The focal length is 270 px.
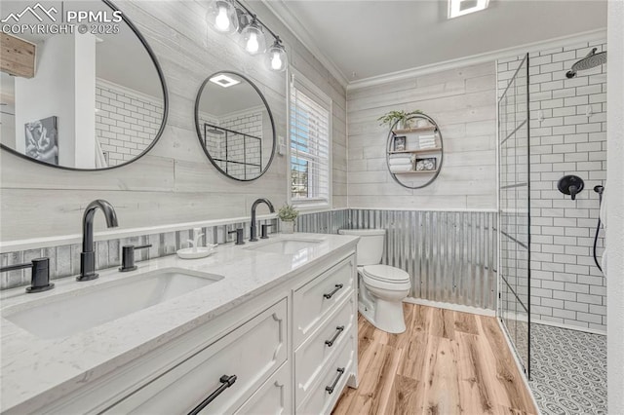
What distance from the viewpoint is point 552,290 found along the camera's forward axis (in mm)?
2414

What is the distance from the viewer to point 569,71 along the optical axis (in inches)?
90.0

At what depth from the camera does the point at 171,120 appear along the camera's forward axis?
1.23 meters

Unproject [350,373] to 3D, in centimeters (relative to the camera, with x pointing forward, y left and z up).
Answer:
(160, -23, -98)

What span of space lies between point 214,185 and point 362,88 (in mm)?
2434

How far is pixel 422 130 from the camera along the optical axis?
285 centimetres

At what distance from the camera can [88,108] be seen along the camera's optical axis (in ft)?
3.10

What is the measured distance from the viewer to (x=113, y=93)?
102 centimetres

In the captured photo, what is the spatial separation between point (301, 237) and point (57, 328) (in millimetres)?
1177

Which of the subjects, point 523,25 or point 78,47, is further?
point 523,25

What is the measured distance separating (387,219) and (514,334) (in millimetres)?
1461

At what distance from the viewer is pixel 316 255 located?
45.5 inches

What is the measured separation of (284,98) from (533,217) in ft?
8.10

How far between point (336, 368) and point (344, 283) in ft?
1.41

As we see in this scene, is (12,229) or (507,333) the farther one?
(507,333)

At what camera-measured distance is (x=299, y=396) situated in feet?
3.42

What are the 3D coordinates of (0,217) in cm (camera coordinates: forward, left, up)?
(76, 88, -3)

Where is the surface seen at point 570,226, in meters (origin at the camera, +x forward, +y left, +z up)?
(2.32, -2.22, -0.16)

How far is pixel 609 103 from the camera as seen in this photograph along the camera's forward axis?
0.68m

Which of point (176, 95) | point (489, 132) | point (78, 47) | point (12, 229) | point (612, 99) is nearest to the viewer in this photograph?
point (612, 99)

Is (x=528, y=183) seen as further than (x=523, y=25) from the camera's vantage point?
No

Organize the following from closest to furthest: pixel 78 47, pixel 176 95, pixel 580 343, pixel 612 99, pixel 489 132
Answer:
pixel 612 99 → pixel 78 47 → pixel 176 95 → pixel 580 343 → pixel 489 132

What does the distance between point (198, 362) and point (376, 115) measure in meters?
3.04
